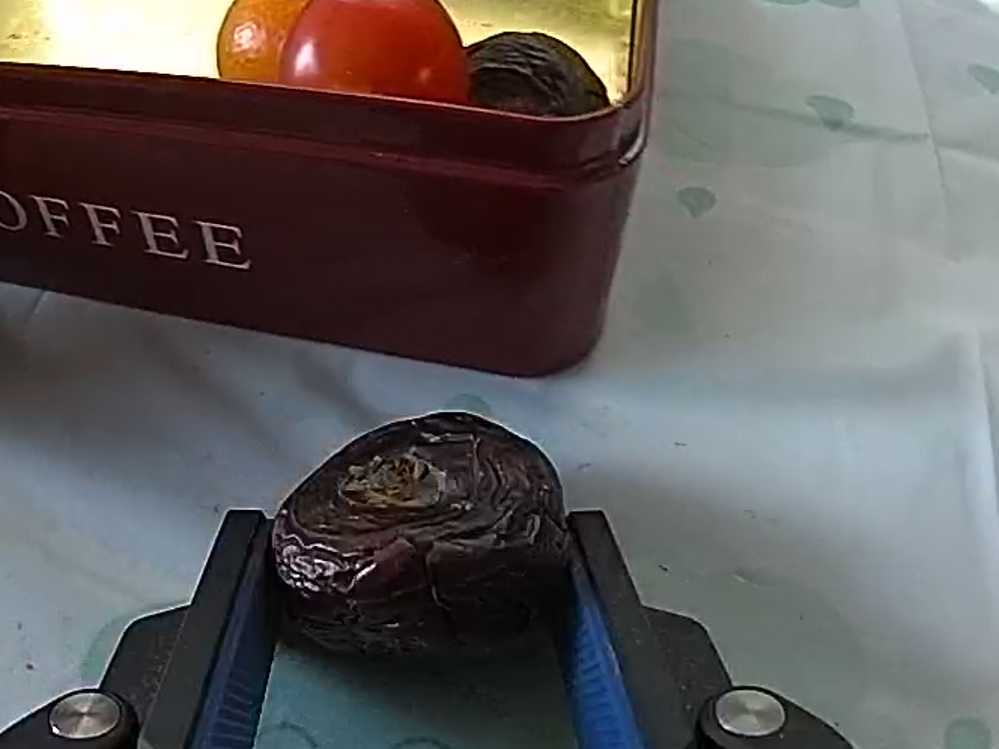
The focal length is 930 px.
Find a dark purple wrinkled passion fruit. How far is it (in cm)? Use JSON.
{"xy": [420, 555], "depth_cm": 10.2}
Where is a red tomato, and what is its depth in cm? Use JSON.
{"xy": [370, 36], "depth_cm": 13.2}
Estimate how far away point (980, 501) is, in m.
0.130
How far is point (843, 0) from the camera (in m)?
0.225
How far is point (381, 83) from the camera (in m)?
0.132
